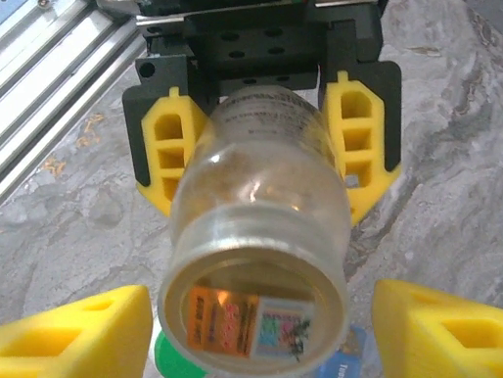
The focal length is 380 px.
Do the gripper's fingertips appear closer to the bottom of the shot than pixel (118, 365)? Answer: No.
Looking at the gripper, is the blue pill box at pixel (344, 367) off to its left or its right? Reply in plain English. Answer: From the hand's current position, the blue pill box at pixel (344, 367) is to the right.
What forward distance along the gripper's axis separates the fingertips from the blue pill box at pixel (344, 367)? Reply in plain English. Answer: Only counting the approach direction, the blue pill box at pixel (344, 367) is forward of the fingertip plane by 171 millimetres.
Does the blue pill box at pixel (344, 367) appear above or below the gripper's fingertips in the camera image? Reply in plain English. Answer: The blue pill box at pixel (344, 367) appears below the gripper's fingertips in the camera image.
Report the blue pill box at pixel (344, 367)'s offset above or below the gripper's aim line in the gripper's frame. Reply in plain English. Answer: The vertical component of the blue pill box at pixel (344, 367)'s offset from the gripper axis, in the wrist image, is 266 millimetres down.
